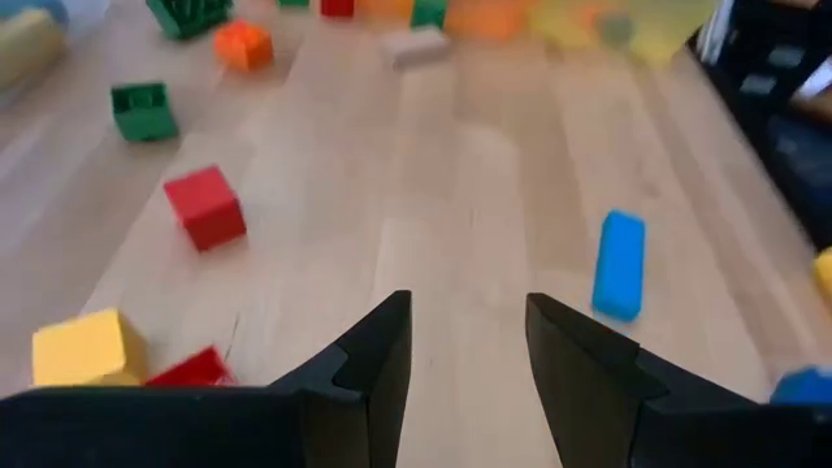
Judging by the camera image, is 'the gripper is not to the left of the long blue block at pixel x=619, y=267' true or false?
False.
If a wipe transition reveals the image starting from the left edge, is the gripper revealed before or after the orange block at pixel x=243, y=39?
After.
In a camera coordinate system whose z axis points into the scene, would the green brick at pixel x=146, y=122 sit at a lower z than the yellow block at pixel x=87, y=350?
No.
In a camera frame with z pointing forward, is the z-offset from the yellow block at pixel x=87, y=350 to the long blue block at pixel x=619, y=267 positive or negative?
Positive.
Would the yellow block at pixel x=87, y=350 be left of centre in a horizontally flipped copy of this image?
No.
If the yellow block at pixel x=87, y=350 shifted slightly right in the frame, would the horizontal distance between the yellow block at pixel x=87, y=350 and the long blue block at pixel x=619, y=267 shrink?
Yes.
